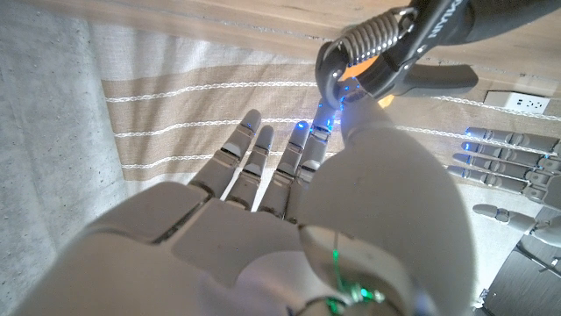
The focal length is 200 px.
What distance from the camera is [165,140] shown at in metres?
0.658

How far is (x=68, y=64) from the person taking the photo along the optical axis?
0.543 meters

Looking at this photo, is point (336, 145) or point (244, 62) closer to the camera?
point (244, 62)

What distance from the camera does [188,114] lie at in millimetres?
640

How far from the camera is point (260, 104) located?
2.047 ft

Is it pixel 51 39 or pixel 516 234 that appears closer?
pixel 51 39

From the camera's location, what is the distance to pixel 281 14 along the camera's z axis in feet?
0.845

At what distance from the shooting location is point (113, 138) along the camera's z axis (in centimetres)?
66.6

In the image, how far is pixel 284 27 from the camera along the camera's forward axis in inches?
12.38

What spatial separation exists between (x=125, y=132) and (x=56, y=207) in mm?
260

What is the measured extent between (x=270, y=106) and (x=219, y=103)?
6.33 inches

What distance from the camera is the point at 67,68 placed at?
1.779 feet

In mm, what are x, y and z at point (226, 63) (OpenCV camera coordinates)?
(-171, -280, 587)

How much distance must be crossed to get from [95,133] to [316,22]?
0.768 metres

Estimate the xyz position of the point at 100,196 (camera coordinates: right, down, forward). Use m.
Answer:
(-0.648, 0.101, 0.693)

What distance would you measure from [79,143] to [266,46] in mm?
626

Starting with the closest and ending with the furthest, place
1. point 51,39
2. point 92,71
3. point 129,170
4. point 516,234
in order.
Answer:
point 51,39 → point 92,71 → point 129,170 → point 516,234
